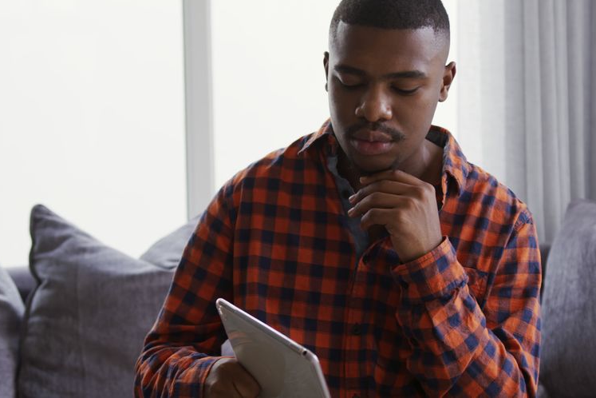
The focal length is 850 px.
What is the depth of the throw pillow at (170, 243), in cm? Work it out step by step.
Edge pixels: (142, 260), (200, 214)
Real size ≈ 18.4 cm
Size in pixels = √((200 − 142)² + (260 − 214)²) = 74 px
Distance from the camera = focal length × real size ÷ size in pixels = 850 × 18.4 ÷ 74 = 211.4 cm
